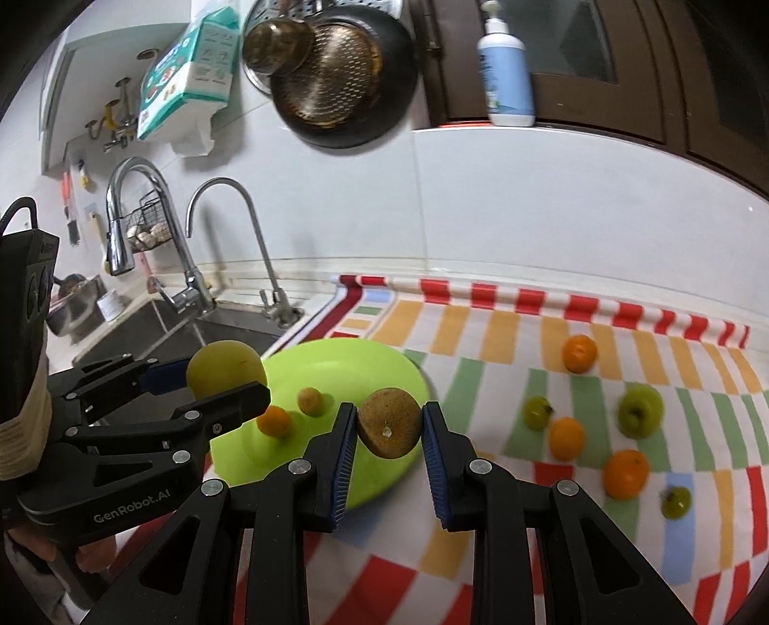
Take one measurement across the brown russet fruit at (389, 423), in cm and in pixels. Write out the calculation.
Actual size ≈ 2.8 cm
Endpoints: (389, 387), (389, 459)
Size in pixels = 459 - 387 = 72 px
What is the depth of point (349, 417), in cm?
10.6
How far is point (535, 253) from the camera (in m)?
0.349
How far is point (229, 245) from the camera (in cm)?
58.0
